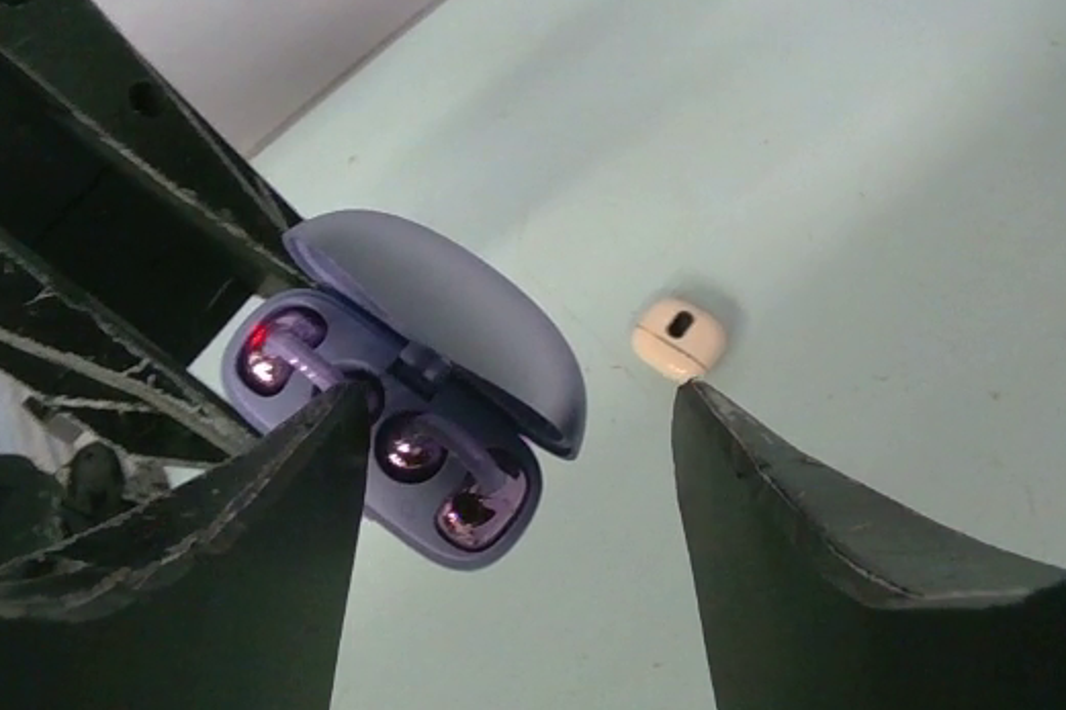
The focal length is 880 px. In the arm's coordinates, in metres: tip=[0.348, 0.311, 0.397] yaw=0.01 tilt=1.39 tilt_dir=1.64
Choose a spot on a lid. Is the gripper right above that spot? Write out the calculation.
Lid: at (422, 283)
Going straight down, the gripper lands at: (519, 397)
Error right in the image ≈ -0.011 m
Error up in the image ≈ 0.014 m
Image right, in the arm's axes = (cos(yaw), sin(yaw)) = (cos(0.01), sin(0.01)) = (1.000, 0.010)
Image up, in the arm's axes = (-sin(yaw), cos(yaw)) = (-0.010, 1.000)
Move = error right × image right + error up × image up = -0.011 × (1.000, 0.010) + 0.014 × (-0.010, 1.000) = (-0.011, 0.014) m
New position = tip + move = (0.348, 0.311) + (-0.011, 0.014) = (0.337, 0.325) m
Distance to move = √((-0.011)² + 0.014²) = 0.018 m
Lined up (within 0.02 m)? 0.018 < 0.02, so yes
